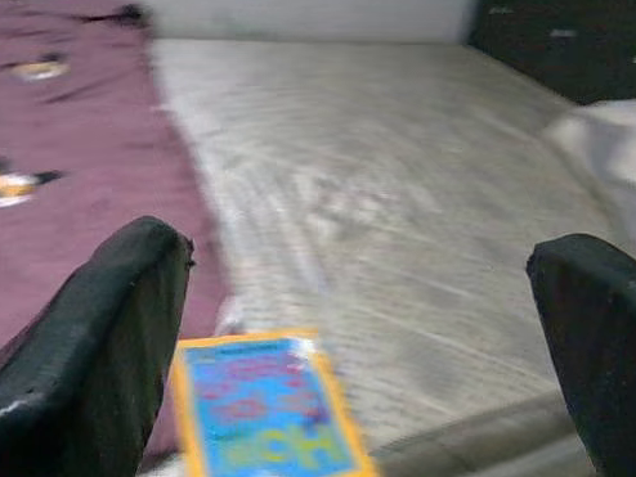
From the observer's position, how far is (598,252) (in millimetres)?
85

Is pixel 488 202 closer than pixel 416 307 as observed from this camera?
No

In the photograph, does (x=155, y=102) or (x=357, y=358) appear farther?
(x=155, y=102)

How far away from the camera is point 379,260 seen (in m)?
0.744

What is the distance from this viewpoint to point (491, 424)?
0.547m

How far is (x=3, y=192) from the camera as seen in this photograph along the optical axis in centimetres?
72.7

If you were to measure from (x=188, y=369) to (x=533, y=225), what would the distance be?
62.3cm

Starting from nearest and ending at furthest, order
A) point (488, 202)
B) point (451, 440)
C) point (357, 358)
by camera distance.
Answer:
point (451, 440) < point (357, 358) < point (488, 202)

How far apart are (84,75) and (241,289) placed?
68.8 cm

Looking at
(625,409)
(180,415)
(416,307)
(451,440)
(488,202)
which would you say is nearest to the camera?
(625,409)

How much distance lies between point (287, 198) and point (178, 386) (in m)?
0.411

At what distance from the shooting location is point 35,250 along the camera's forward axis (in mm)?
637

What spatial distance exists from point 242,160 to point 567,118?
714 mm

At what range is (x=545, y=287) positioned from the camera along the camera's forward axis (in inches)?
3.83

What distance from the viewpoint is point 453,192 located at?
94.1 centimetres

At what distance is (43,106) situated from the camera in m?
0.951

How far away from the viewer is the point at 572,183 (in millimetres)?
1043

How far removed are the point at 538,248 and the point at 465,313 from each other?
0.601m

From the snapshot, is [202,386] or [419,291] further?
[419,291]

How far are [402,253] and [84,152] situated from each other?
1.722 ft

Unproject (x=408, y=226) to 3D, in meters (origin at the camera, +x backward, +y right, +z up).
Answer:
(-0.824, 0.141, 0.018)

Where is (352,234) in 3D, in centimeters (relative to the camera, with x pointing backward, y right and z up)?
(-78.7, 5.1, 0.6)

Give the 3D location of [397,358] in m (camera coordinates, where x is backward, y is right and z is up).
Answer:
(-0.600, 0.089, -0.135)
